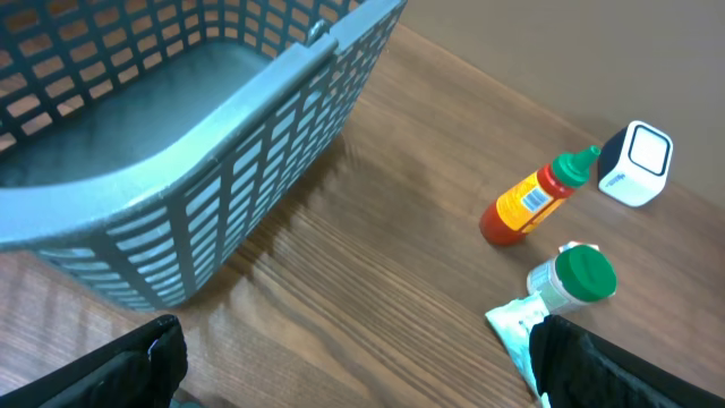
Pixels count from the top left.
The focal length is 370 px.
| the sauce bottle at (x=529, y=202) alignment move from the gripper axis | Right 197 mm, down 118 mm. |
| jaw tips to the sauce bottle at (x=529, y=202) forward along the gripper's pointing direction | 324 mm. |
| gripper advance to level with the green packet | 260 mm. |
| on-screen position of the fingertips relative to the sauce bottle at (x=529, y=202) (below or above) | Below. |
